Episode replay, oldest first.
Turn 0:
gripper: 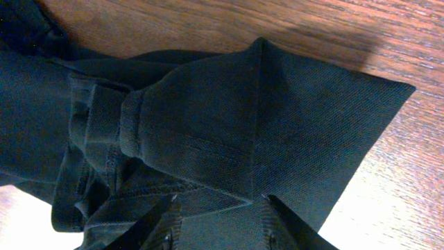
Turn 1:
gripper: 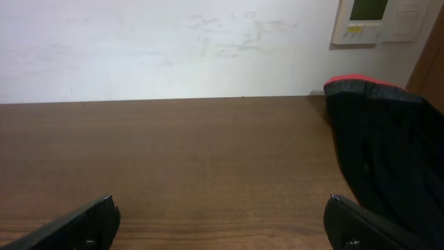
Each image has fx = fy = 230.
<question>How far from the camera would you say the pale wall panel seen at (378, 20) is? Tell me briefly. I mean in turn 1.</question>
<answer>0.536 m or so.</answer>
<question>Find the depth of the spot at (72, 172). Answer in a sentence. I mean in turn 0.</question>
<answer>It's 0.159 m away.</answer>
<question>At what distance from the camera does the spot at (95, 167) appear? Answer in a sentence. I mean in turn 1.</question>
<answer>The camera is 0.373 m from the spot at (95, 167).</answer>
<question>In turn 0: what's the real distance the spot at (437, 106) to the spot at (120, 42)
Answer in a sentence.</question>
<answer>I get 0.200 m.</answer>
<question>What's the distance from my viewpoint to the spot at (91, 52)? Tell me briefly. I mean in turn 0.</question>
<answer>About 0.166 m.</answer>
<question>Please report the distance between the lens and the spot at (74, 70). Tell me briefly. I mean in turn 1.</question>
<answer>Looks like 0.567 m.</answer>
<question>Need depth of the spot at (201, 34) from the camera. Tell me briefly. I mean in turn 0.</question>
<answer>Around 0.145 m.</answer>
